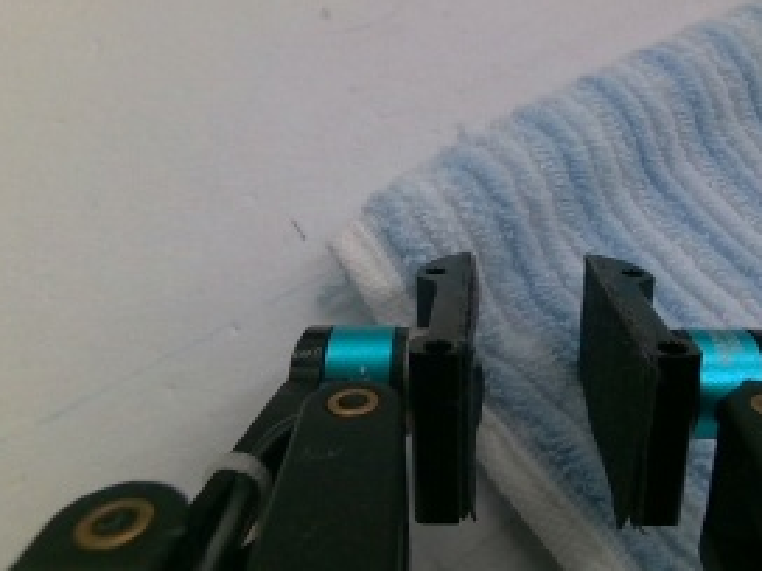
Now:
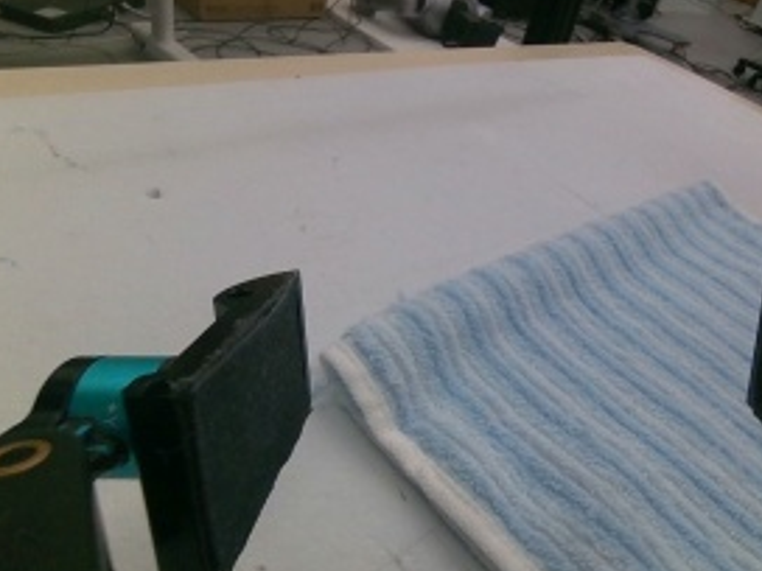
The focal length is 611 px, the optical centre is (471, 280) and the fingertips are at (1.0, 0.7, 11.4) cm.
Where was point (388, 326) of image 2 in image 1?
[436, 195]
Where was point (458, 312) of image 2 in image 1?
[554, 158]
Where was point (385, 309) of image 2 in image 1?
[434, 159]
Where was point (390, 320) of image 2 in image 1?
[441, 184]
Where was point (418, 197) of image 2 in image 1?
out of view
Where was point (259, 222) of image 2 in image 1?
[262, 8]
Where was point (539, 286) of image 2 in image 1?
[694, 102]
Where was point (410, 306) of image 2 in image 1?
[476, 152]
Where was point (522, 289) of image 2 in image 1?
[665, 109]
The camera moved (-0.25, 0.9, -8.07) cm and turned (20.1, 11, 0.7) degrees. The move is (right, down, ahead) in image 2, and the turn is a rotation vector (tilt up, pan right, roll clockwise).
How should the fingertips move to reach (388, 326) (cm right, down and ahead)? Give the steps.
In image 1: (436, 195)
Lens distortion: small
Without the rotation = (436, 195) rotated by (-20.1, -11, -0.7) degrees = (313, 415)
Shift in y = 415 - 326 = 89 px
Pixels from centre = 415 - 280 = 135 px
Depth = (focal length · move down - pixels from centre · move ahead) / shift = (611 · 0.9 - 135 · (-8.07)) / 89 = (549.9 - (-1089.45)) / 89 = 1639.35 / 89 = 18.4 cm
Right of the camera = (x - centre x) · depth / focal length = (388 - 471) · 18.4 / 611 = -2.5 cm
Down from the camera = (y - centre y) · depth / focal length = (326 - 280) · 18.4 / 611 = 1.4 cm
Offset = (right, down, depth) - fingertips = (-2.5, 1.4, 18.4) - (1.0, 0.7, 11.4) = (-3.5, 0.7, 7.0) cm
Would closing now pinch that exact spot? no
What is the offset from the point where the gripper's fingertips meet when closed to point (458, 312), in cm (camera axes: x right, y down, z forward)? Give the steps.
In image 1: (554, 158)
Lens distortion: small
Without the rotation = (554, 158) rotated by (-20.1, -11, -0.7) degrees = (435, 375)
Shift in y = 375 - 312 = 63 px
Pixels from centre = 375 - 280 = 95 px
Depth = (focal length · move down - pixels from centre · move ahead) / shift = (611 · 0.9 - 95 · (-8.07)) / 63 = (549.9 - (-766.65)) / 63 = 1316.55 / 63 = 20.9 cm
Right of the camera = (x - centre x) · depth / focal length = (458 - 471) · 20.9 / 611 = -0.4 cm
Down from the camera = (y - centre y) · depth / focal length = (312 - 280) · 20.9 / 611 = 1.1 cm
Offset = (right, down, depth) - fingertips = (-0.4, 1.1, 20.9) - (1.0, 0.7, 11.4) = (-1.4, 0.4, 9.5) cm
Would closing now pinch that exact spot? no
